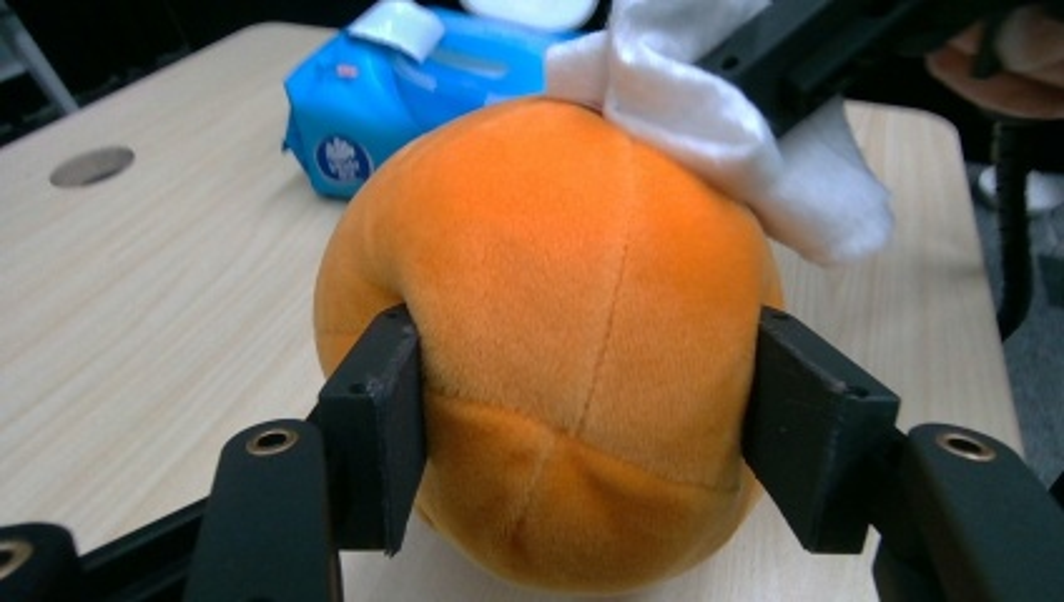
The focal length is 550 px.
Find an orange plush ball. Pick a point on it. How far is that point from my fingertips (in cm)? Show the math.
Where the fingertips would meet: at (578, 337), depth ≈ 11.4 cm
Orange plush ball: at (578, 269), depth ≈ 7.9 cm
Forward = object depth − fingertip depth = 7.9 − 11.4 = -3.5 cm
Right of the fingertips ≈ -0.3 cm
Down from the fingertips ≈ -1.2 cm
Distance = √(forward² + right² + down²) = √((-3.5)² + (-0.3)² + (-1.2)²) = 3.7 cm
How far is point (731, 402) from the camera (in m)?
0.085
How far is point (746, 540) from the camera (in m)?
0.177
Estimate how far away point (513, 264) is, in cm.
8.1
